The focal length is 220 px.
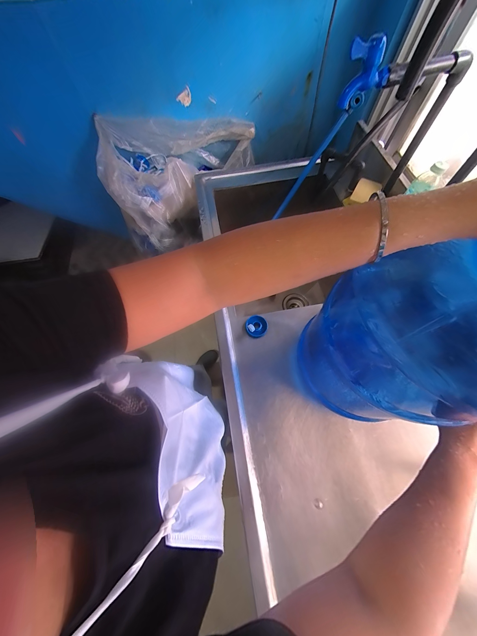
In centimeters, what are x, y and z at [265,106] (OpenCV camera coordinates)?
(10.6, -82.4, 85.6)

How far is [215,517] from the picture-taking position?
0.791 ft

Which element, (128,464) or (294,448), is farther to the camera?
(294,448)

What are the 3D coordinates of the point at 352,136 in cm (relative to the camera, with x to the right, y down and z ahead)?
(41.8, -66.5, 80.6)

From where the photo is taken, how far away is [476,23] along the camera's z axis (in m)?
0.538

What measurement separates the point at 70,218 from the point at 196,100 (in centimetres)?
83.8

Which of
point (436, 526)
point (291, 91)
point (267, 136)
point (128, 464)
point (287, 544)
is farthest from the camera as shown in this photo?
point (267, 136)

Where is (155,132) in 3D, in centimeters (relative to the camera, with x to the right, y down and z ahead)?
(-32.0, -71.9, 85.1)

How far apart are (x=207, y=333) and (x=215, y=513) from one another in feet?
5.840

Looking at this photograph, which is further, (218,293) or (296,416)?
(296,416)

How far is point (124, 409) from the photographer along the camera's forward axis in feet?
0.713

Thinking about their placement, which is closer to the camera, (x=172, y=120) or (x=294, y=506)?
(x=294, y=506)

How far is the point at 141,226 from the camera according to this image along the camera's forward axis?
2.969ft

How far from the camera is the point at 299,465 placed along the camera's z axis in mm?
459

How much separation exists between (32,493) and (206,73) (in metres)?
1.109

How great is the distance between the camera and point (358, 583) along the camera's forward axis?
0.739 feet

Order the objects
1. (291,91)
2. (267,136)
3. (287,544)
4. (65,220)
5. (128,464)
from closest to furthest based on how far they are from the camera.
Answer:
(128,464), (287,544), (291,91), (267,136), (65,220)

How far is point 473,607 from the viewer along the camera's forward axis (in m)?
0.388

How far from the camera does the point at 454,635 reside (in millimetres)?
371

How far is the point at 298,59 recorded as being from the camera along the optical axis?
29.43 inches

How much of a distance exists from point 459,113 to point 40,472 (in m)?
1.183

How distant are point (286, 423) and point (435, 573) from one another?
28.8 centimetres

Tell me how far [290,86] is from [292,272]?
100.9 centimetres
